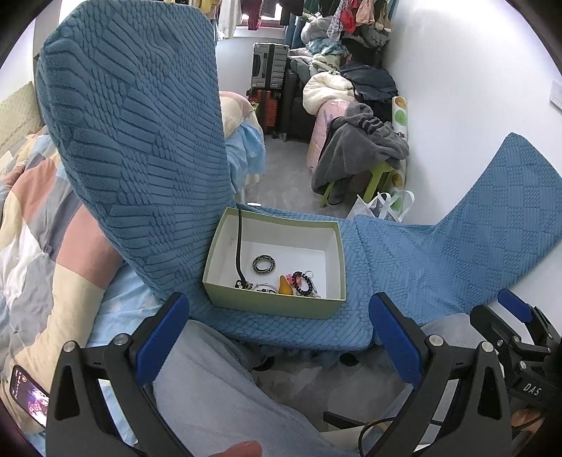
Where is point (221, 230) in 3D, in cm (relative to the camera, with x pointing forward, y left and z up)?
(43.0, 11.6, 0.4)

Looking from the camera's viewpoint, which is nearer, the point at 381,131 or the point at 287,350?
the point at 287,350

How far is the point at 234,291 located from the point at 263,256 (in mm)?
165

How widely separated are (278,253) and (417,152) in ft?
3.154

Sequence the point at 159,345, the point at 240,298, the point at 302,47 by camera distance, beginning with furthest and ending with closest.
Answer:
the point at 302,47
the point at 240,298
the point at 159,345

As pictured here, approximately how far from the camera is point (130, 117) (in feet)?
0.511

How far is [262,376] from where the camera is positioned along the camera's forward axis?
661 mm

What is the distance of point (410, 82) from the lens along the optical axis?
880 mm

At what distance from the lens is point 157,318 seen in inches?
3.14

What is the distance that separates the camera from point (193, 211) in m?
0.336

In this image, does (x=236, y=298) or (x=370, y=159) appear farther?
(x=370, y=159)

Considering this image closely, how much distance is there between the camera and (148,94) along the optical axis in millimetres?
170

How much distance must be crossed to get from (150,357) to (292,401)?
790 mm

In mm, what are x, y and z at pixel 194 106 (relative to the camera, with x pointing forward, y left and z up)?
(289, 136, 203)

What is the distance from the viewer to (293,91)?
1.393 m

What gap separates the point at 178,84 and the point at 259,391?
45.1 cm

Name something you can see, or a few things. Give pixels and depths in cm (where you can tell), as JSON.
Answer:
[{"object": "blue-covered chair", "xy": [292, 326], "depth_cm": 40.3}, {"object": "beaded bracelet", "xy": [303, 282]}, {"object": "patterned ring", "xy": [264, 264]}, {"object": "dark cord", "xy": [240, 242]}]

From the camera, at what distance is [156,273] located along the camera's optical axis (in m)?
0.233
